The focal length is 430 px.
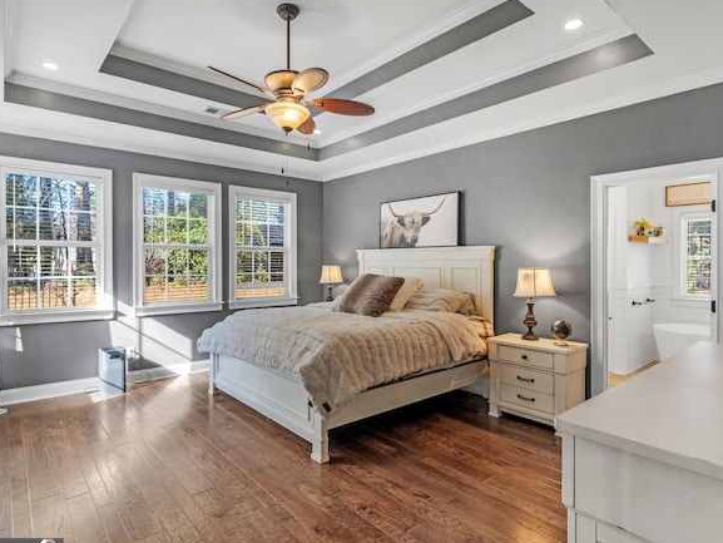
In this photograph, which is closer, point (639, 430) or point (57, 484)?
point (639, 430)

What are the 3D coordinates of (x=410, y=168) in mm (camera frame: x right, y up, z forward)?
(576, 1206, 5058)

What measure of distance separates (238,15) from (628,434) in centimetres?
327

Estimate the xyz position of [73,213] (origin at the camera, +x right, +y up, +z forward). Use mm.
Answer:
(-2909, 586, 4481)

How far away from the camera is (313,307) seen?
459 centimetres

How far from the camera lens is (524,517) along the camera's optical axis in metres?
2.23

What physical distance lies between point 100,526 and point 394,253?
3.72 metres

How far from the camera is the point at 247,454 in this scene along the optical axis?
301 cm

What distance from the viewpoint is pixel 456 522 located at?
2.20 meters

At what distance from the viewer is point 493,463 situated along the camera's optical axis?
9.27ft

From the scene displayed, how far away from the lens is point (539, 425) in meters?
3.46

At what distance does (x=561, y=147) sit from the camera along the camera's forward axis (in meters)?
3.67

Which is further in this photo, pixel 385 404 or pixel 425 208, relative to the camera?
pixel 425 208

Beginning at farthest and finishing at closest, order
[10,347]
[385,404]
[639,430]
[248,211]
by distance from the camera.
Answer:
[248,211] → [10,347] → [385,404] → [639,430]

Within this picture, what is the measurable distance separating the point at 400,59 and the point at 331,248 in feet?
10.8

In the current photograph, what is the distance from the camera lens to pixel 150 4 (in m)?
2.86

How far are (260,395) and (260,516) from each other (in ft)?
4.58

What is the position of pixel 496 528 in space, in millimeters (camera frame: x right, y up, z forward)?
(670, -1267, 2140)

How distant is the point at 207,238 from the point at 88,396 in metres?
2.06

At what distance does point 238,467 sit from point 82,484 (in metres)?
0.88

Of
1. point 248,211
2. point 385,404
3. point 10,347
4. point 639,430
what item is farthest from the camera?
point 248,211

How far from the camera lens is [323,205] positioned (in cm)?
640

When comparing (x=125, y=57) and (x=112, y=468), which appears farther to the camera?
(x=125, y=57)
